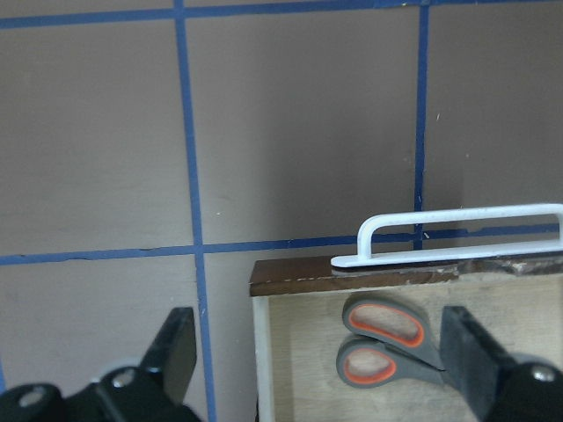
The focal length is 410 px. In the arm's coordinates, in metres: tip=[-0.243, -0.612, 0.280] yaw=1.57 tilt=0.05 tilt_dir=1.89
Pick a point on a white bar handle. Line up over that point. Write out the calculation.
White bar handle: pixel (364, 258)
Spot straight below the gripper: (292, 196)
Error right in the image ≈ 0.045 m
Error up in the image ≈ -0.023 m
Image right, in the arm's axes = (cos(yaw), sin(yaw)) = (cos(1.57), sin(1.57)) = (0.001, 1.000)
Image up, in the arm's axes = (-sin(yaw), cos(yaw)) = (-1.000, 0.001)
Move = error right * image right + error up * image up = 0.045 * (0.001, 1.000) + (-0.023) * (-1.000, 0.001) = (0.023, 0.045) m
New position = tip + move = (-0.243, -0.612) + (0.023, 0.045) = (-0.220, -0.567) m
Length of the move = sqrt(0.023^2 + 0.045^2) = 0.051 m
Lined up before the move (within 0.02 m)? 0.051 >= 0.02, so no
